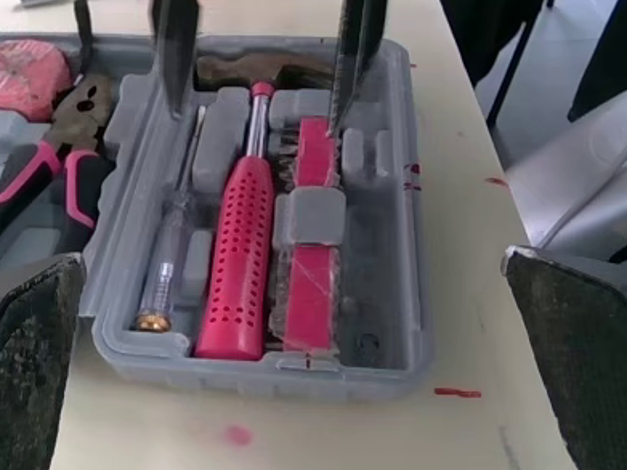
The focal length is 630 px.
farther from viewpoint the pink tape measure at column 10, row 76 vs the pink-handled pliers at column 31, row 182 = The pink tape measure.
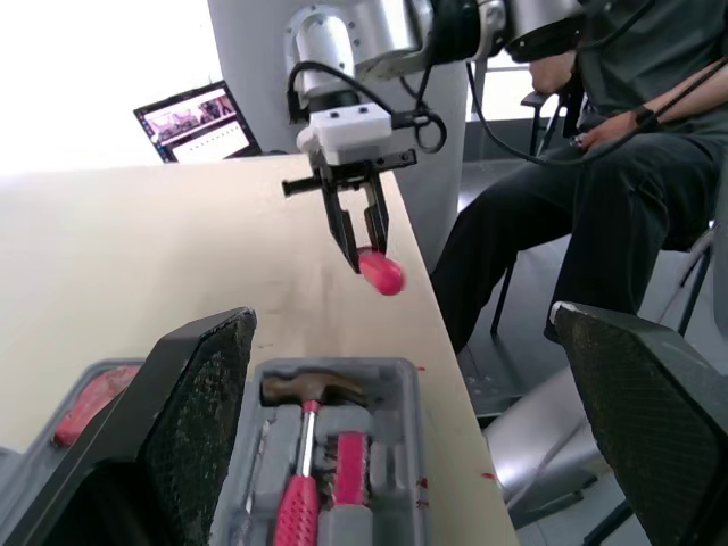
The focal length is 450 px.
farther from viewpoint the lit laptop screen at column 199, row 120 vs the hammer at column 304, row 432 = The lit laptop screen.
